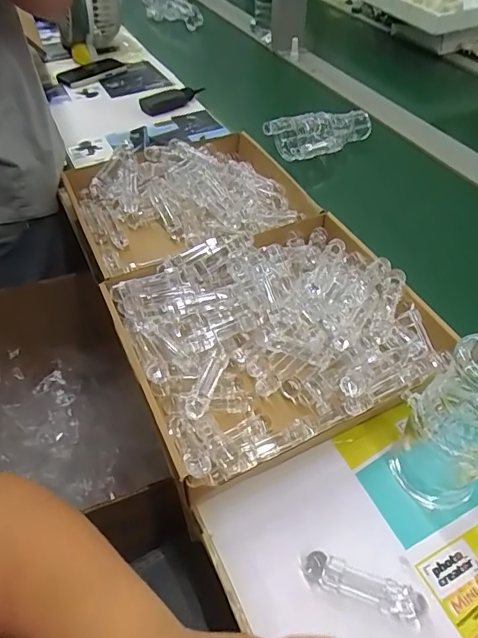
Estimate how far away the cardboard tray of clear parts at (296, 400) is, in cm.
53.1
